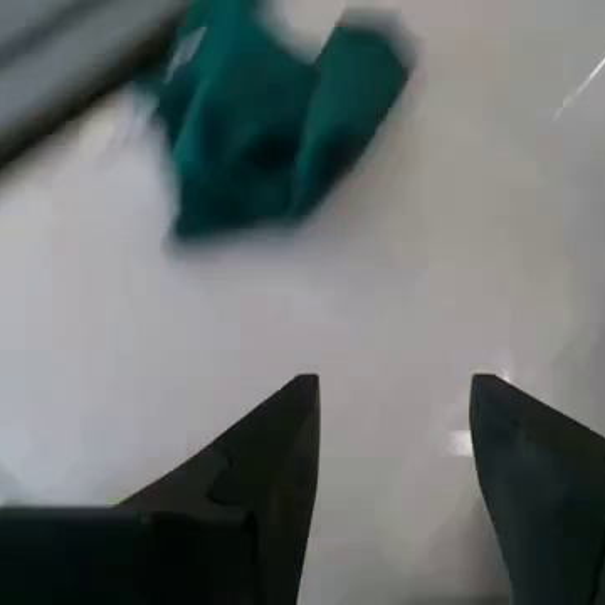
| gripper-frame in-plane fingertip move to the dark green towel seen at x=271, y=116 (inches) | 2.5 left / 2.0 up |
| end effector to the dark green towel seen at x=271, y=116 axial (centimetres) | 28.5 |
